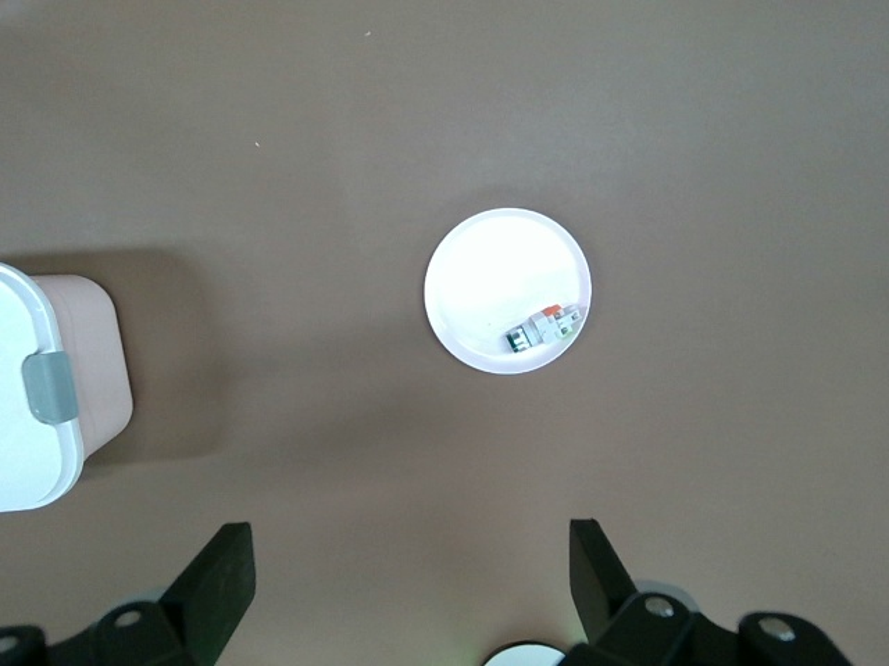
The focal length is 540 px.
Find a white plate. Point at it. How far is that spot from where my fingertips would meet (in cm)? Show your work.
Where the fingertips would meet: pixel (412, 530), depth ≈ 16.4 cm
White plate: pixel (507, 264), depth ≈ 60.2 cm
Ahead = object depth − fingertip depth = 60.2 − 16.4 = 43.8 cm
Right of the fingertips ≈ 7.8 cm
Down from the fingertips ≈ -13.9 cm
Straight-line distance = √(ahead² + right² + down²) = √(43.8² + 7.8² + (-13.9)²) = 46.6 cm
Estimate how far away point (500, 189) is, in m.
0.592
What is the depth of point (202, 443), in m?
0.654
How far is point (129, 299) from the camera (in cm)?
62.2
